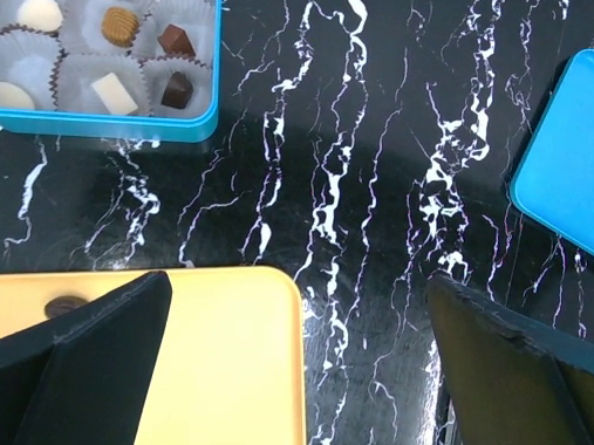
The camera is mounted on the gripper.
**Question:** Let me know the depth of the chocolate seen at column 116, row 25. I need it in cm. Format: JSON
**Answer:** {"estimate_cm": 37.3}

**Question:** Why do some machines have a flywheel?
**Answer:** A flywheel stores rotational energy and helps keep the machine's speed steady.

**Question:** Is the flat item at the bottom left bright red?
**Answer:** No, it's pale yellow with an orange edge.

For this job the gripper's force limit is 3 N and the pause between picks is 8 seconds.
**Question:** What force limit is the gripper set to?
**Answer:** The gripper's force limit is set to 3 N.

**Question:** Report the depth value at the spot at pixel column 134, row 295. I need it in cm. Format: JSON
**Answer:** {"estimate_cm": 12.2}

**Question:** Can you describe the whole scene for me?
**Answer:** The camera looks down at a black marble-patterned surface with white veins. There is a blue box of sweets at the top left, a blue lid-like item at the right edge, and a yellow tray-like item at the bottom left with a small dark piece on it. Two dark gripper fingers reach in from the lower corners.

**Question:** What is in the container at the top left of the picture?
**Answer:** It holds an assortment of chocolates in paper or plastic cups.

